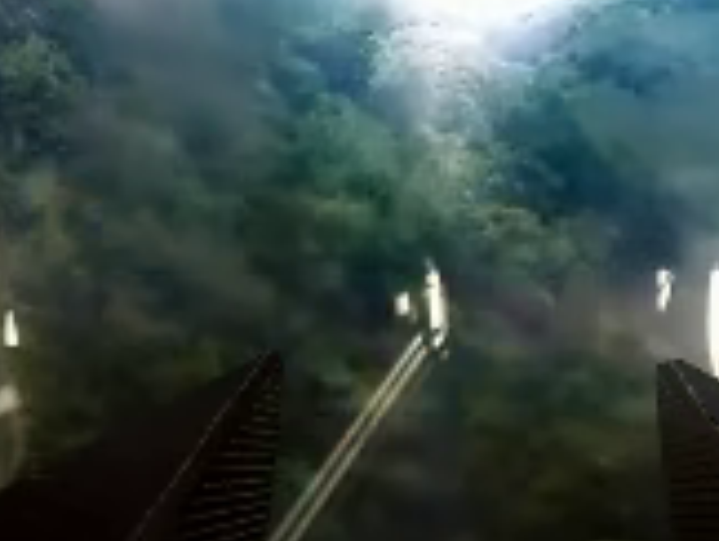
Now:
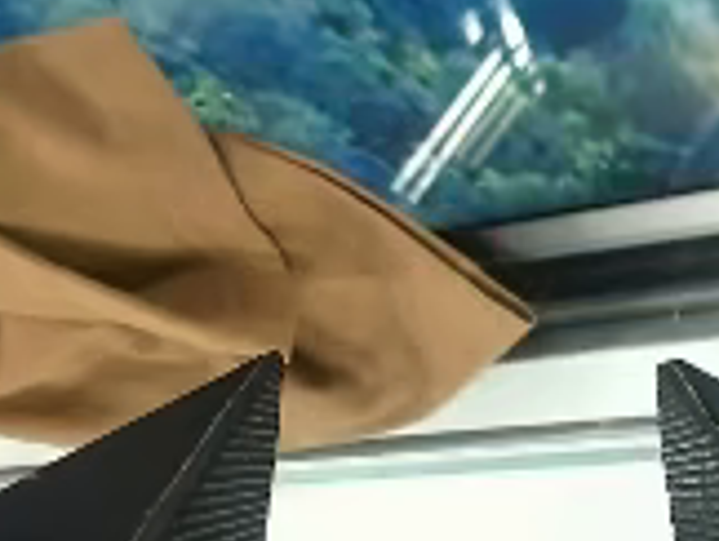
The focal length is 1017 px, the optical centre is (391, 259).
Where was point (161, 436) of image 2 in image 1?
on the gripper
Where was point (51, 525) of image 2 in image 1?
on the gripper
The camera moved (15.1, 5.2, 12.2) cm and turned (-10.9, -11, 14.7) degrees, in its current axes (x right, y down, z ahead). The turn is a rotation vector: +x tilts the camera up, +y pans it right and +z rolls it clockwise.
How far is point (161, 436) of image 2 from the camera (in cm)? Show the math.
Same point in image 1: it moves with the camera, so can't triangulate
Depth by eye ~ 14.1 cm
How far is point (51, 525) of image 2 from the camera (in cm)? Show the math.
Same point in image 1: it moves with the camera, so can't triangulate
Depth by eye ~ 11.3 cm
